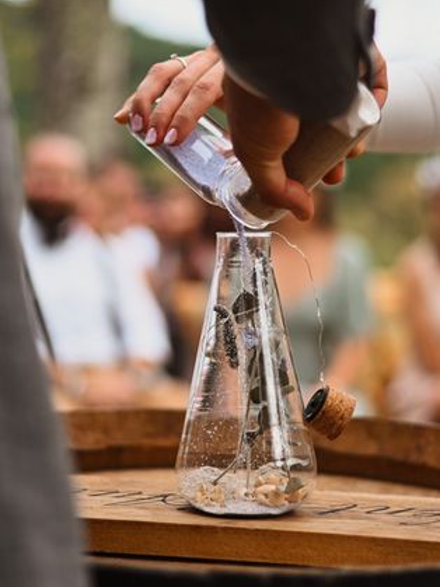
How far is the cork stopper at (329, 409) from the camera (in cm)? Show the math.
Edge pixels: (343, 391), (317, 433)
True size: about 4.8 cm
Size in pixels = sqrt((343 - 317)^2 + (433 - 391)^2) = 49 px
Focal length: about 1230 px
Distance from the camera = focal length * true size / size in pixels = 1230 * 4.8 / 49 = 120.5 cm
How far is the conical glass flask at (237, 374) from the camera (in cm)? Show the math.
Edge pixels: (246, 232), (246, 516)
True size: about 27.4 cm
Size in pixels = 516 - 232 = 284 px
Distance from the camera = focal length * true size / size in pixels = 1230 * 27.4 / 284 = 118.7 cm
